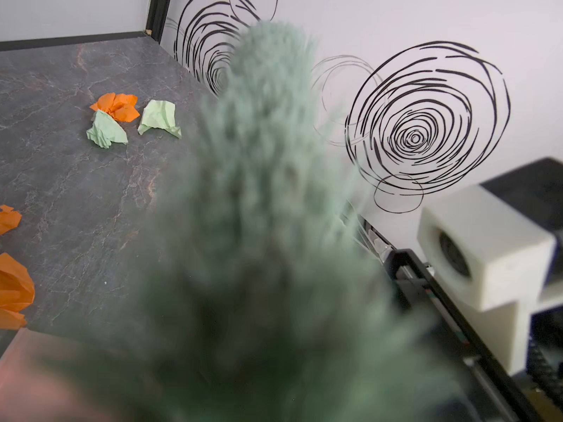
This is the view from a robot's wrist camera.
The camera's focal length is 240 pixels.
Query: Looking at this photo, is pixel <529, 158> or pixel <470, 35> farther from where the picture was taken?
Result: Pixel <529, 158>.
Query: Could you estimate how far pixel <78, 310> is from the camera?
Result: Around 24.2 centimetres.
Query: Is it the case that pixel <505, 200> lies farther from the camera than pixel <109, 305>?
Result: No.
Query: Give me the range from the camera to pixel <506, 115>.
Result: Around 51.1 centimetres.
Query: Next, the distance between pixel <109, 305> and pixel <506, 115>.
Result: Around 75.2 centimetres.
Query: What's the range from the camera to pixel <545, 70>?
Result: Around 46.0 centimetres.
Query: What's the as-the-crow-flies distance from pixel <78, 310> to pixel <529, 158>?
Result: Around 82.9 centimetres.
